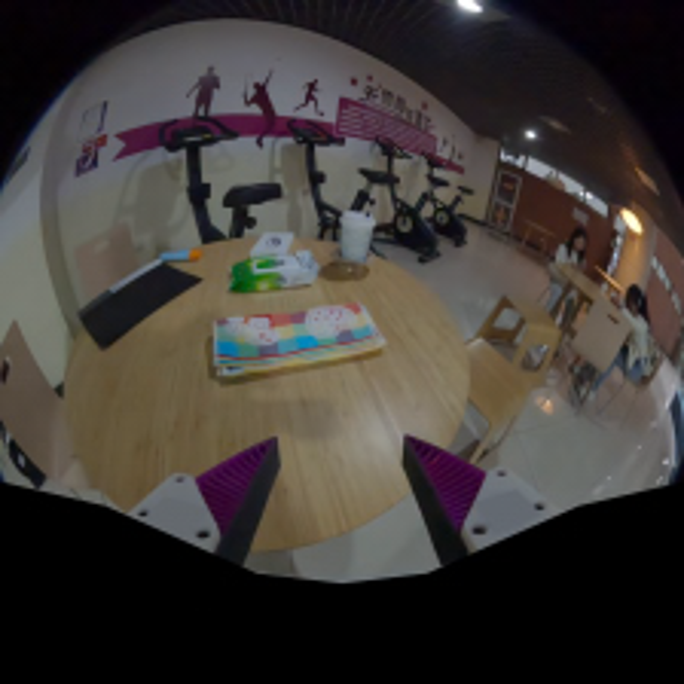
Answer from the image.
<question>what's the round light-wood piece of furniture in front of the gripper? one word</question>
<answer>table</answer>
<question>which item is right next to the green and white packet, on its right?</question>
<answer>a white cup</answer>
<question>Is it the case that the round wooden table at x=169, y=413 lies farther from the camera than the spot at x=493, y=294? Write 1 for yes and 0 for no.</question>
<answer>0</answer>
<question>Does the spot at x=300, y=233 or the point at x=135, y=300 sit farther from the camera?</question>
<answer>the spot at x=300, y=233</answer>
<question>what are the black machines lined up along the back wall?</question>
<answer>exercise bikes</answer>
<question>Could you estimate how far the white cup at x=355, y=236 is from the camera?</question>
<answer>about 0.628 m</answer>
